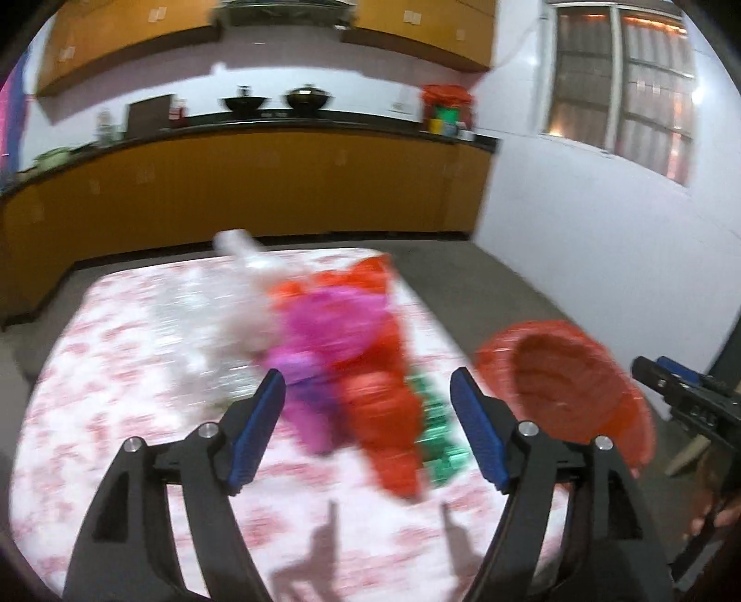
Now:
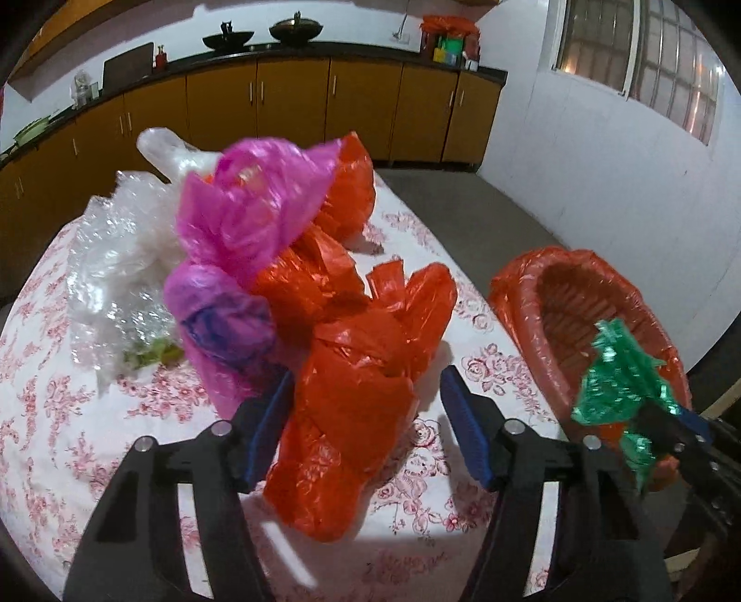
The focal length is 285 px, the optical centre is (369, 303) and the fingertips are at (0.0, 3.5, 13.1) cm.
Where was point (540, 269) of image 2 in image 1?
[514, 341]
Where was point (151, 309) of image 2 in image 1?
[234, 372]
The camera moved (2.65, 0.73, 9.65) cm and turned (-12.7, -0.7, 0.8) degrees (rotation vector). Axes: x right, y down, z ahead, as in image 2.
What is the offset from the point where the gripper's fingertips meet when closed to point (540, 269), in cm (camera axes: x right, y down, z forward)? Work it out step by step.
In image 1: (514, 341)
Lens distortion: too large to triangulate
Depth by eye ≈ 25.4 cm
Right of the camera ≈ 17.6 cm
Down from the camera ≈ -3.5 cm
Offset = (right, down, depth) - fingertips = (17.6, -3.5, 25.4) - (0.0, 3.5, 13.1) = (17.6, -7.0, 12.3) cm
Would closing now pinch that exact spot? no
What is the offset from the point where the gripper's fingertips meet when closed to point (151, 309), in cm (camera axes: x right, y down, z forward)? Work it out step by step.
In image 1: (234, 372)
Lens distortion: too large to triangulate
Depth by eye ≈ 14.4 cm
Right of the camera ≈ -14.1 cm
Down from the camera ≈ 0.4 cm
Offset = (right, down, depth) - fingertips = (-14.1, 0.4, 14.4) - (0.0, 3.5, 13.1) = (-14.1, -3.1, 1.3) cm
Would closing now pinch that exact spot? no
